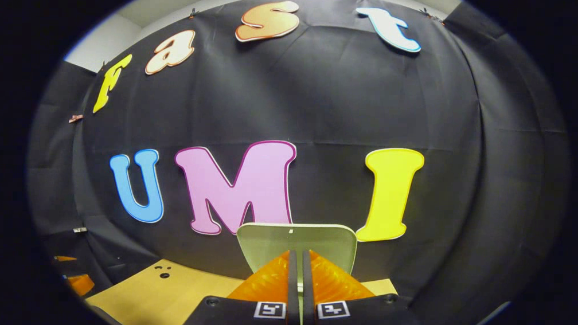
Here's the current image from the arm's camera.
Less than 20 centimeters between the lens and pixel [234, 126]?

no

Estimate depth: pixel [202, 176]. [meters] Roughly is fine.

Pixel [202, 176] sits about 0.45 meters away.

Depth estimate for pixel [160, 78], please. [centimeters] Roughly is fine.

Around 42 centimeters.

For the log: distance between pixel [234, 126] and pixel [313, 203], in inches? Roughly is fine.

Straight line: 11 inches.

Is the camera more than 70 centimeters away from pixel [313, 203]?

no

